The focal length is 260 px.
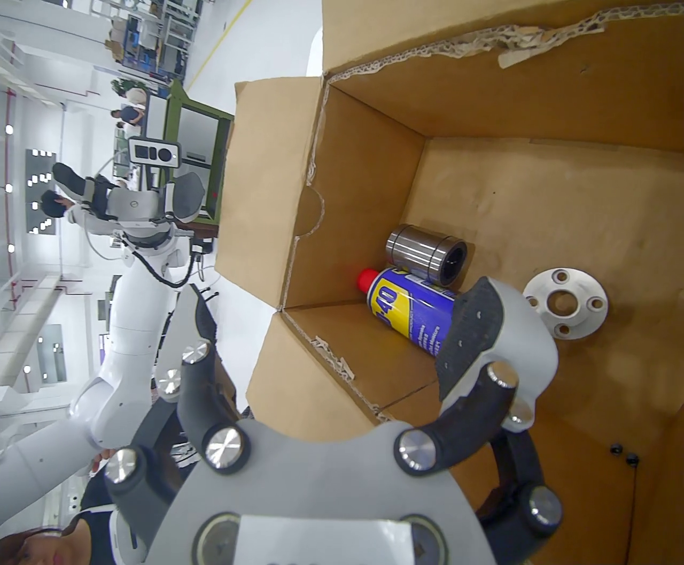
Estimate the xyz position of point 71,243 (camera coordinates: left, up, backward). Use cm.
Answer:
(506.4, 64.7, -471.9)

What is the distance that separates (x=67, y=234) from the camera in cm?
466.3

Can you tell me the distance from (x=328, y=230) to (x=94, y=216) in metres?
0.29

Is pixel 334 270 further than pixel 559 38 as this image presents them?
Yes

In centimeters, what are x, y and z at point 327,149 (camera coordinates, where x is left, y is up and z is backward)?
(0.4, 11.8, -23.5)

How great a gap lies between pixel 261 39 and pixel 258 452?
3.38 m

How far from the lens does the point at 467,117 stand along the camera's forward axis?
0.690 feet

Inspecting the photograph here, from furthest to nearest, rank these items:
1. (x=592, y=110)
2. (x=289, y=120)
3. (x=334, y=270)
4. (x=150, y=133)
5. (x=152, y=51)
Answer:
(x=152, y=51), (x=150, y=133), (x=334, y=270), (x=289, y=120), (x=592, y=110)

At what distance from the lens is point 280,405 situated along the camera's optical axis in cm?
26.0

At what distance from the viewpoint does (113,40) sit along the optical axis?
410.6 cm

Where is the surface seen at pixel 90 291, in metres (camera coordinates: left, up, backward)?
(4.830, -0.312, -4.918)

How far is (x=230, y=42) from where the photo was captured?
3.08 m

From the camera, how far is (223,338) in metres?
2.90

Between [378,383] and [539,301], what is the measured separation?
0.500 ft

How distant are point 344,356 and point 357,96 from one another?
0.24 m

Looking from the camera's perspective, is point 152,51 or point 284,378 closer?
point 284,378

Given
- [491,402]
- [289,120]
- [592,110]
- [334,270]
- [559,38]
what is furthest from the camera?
[334,270]

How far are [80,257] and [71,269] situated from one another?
0.990 feet

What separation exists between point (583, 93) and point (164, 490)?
0.24 meters

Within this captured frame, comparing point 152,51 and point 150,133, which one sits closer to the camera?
point 150,133

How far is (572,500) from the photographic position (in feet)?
0.45

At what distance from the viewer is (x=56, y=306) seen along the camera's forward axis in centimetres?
459.9

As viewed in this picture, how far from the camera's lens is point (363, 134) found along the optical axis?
25.1 cm
